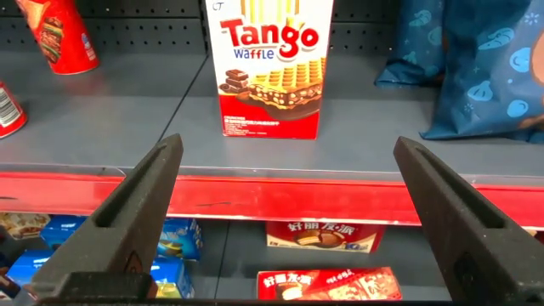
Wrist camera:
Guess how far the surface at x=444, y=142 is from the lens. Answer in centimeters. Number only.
29.5
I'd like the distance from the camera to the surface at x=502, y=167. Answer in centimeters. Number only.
26.2
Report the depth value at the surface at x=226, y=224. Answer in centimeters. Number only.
70.3
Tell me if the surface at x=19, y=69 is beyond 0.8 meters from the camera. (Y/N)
N
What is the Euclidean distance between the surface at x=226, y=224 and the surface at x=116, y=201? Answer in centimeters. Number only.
64.5
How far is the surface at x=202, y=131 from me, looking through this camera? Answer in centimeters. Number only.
31.5
